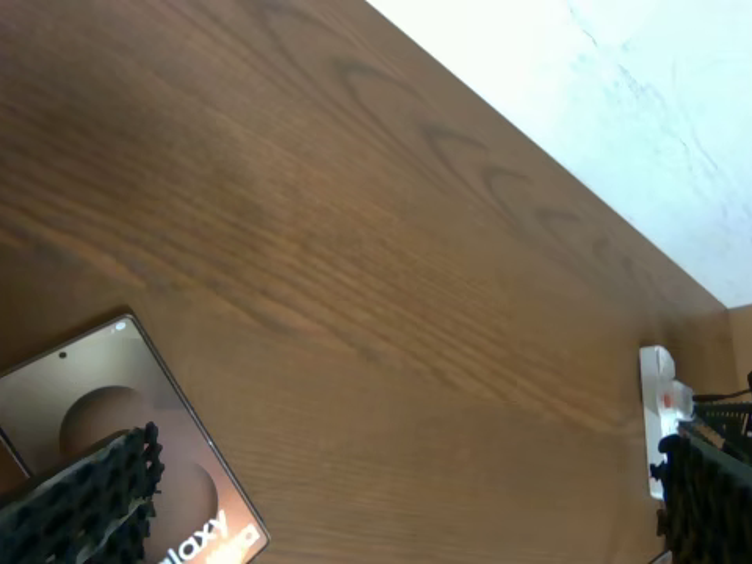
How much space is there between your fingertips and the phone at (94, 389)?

about 24.3 cm

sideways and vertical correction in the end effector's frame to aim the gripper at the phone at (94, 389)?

left 17.1 cm, then down 9.5 cm

